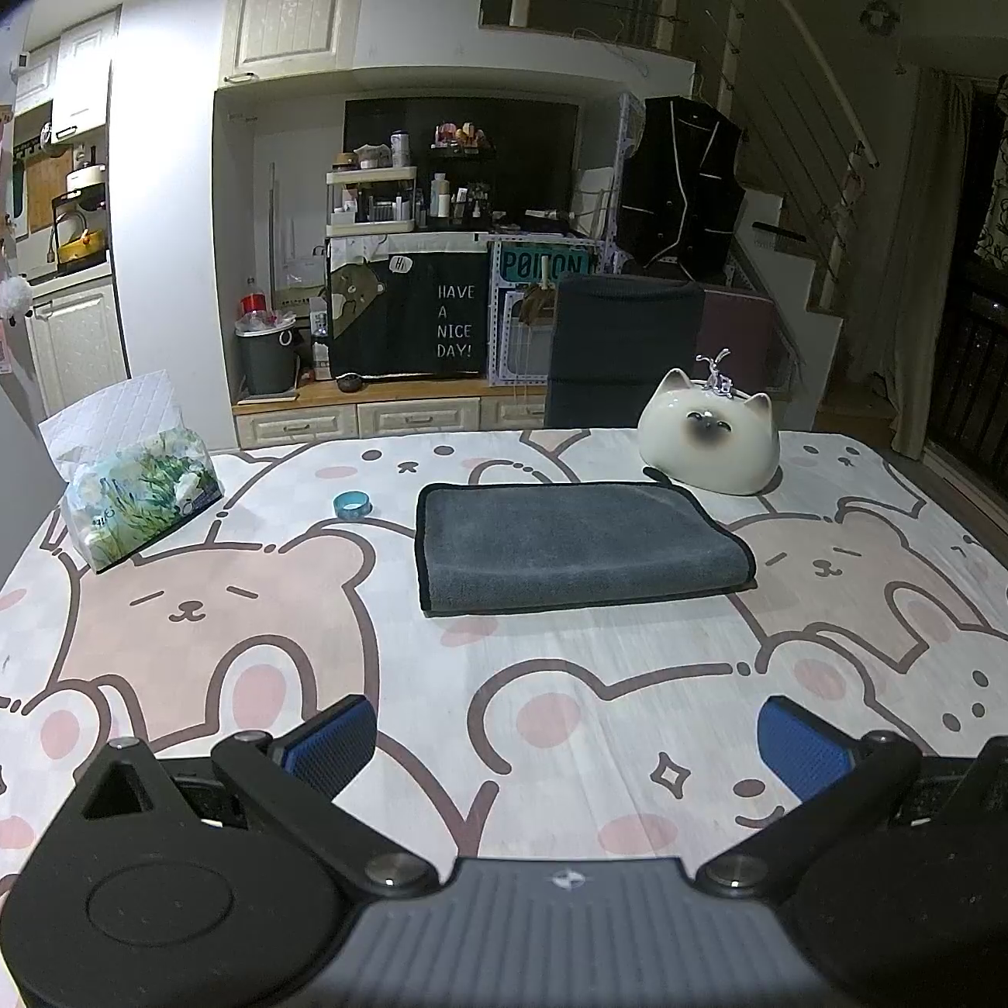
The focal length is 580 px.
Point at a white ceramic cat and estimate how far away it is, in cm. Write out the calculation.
Position in the image: (710, 454)
Endpoints: (655, 390), (779, 458)
Apparent size = sqrt((779 - 655)**2 + (458 - 390)**2) = 141 px
Physical size ~ 16.9 cm
Depth = focal length * physical size / apparent size = 580 * 16.9 / 141 = 69.5 cm
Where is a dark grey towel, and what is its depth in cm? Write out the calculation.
Position in the image: (581, 545)
Endpoints: (415, 553), (730, 531)
Apparent size = sqrt((730 - 415)**2 + (553 - 531)**2) = 316 px
Physical size ~ 30.1 cm
Depth = focal length * physical size / apparent size = 580 * 30.1 / 316 = 55.2 cm
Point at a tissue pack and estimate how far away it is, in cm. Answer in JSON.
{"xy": [135, 497], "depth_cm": 46.6}
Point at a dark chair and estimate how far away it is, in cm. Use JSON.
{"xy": [623, 350], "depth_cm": 133.3}
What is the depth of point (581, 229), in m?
2.090
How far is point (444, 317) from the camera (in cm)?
202.3
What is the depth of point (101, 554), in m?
0.437
